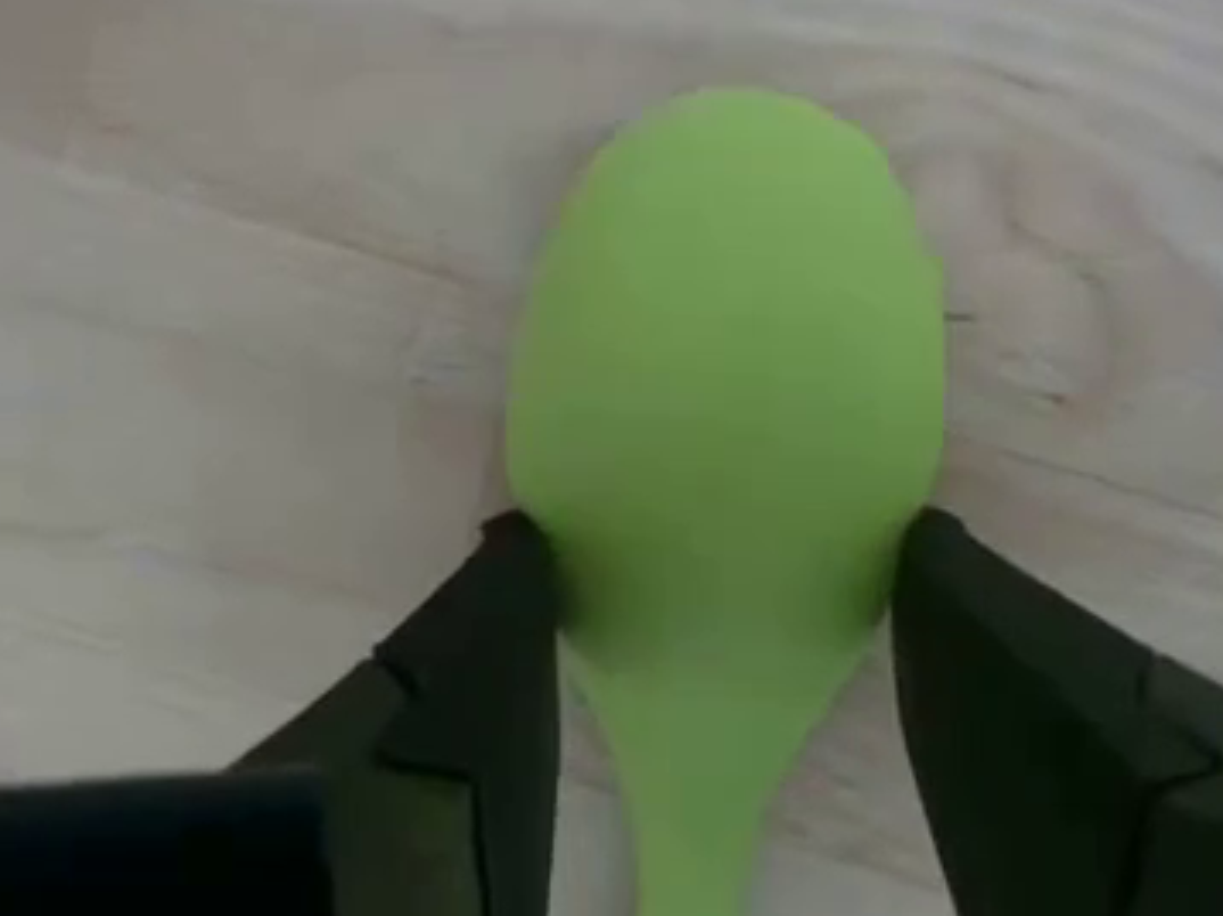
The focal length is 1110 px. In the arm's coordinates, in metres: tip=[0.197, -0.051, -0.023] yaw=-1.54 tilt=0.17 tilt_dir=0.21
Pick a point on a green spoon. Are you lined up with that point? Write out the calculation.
Green spoon: at (725, 405)
Going straight down, the gripper lands at: (726, 556)
Error right in the picture ≈ 0.000 m
Error up in the picture ≈ 0.017 m
Picture right, in the arm's axes = (cos(yaw), sin(yaw)) = (cos(-1.54), sin(-1.54)) = (0.031, -1.000)
Picture up, in the arm's axes = (-sin(yaw), cos(yaw)) = (1.000, 0.031)
Move = error right × picture right + error up × picture up = 0.000 × (0.031, -1.000) + 0.017 × (1.000, 0.031) = (0.017, 0.001) m
Goal = tip + move = (0.197, -0.051) + (0.017, 0.001) = (0.214, -0.050) m
Distance to move = √(0.017² + 0.001²) = 0.017 m
Lined up (within 0.02 m)? 0.017 < 0.02, so yes
